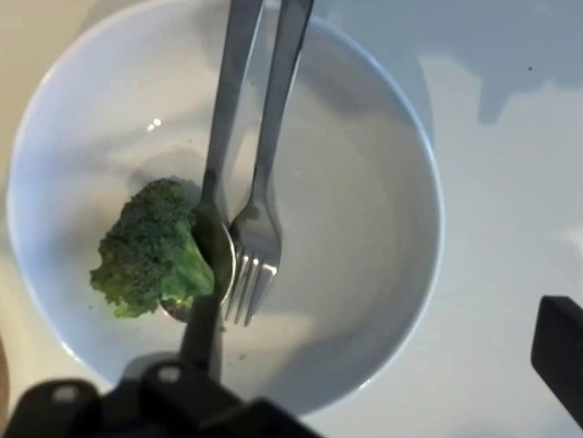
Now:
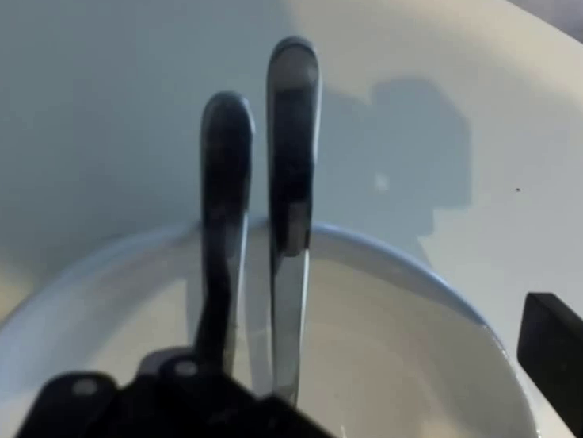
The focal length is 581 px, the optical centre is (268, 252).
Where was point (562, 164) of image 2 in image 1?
[580, 57]
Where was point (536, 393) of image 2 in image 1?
[485, 251]
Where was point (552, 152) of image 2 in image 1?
[575, 43]
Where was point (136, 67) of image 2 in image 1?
out of view
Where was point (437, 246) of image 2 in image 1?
[441, 97]
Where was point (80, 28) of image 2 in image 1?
out of view
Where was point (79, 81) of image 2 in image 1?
out of view
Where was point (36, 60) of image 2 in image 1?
out of view
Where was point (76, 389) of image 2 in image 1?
on the gripper
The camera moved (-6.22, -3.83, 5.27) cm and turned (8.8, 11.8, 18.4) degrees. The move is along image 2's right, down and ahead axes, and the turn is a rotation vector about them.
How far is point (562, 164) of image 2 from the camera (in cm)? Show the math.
In image 1: (580, 57)
Lens distortion: small
With the camera's turn undone = (580, 57) rotated by (-8.8, -11.8, -18.4) degrees = (378, 101)
Shift in x = 378 - 562 = -184 px
Pixels from centre = 378 - 268 = 110 px
Depth = (focal length * move right - pixels from centre * move ahead) / shift = (581 * (-6.22) - 110 * 5.27) / (-184) = (-3613.82 - 579.7) / (-184) = -4193.52 / (-184) = 22.8 cm
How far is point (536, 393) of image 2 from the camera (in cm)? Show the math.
In image 1: (485, 251)
Lens distortion: small
With the camera's turn undone = (485, 251) rotated by (-8.8, -11.8, -18.4) degrees = (362, 290)
Shift in x = 362 - 536 = -174 px
Pixels from centre = 362 - 268 = 94 px
Depth = (focal length * move right - pixels from centre * move ahead) / shift = (581 * (-6.22) - 94 * 5.27) / (-174) = (-3613.82 - 495.38) / (-174) = -4109.2 / (-174) = 23.6 cm
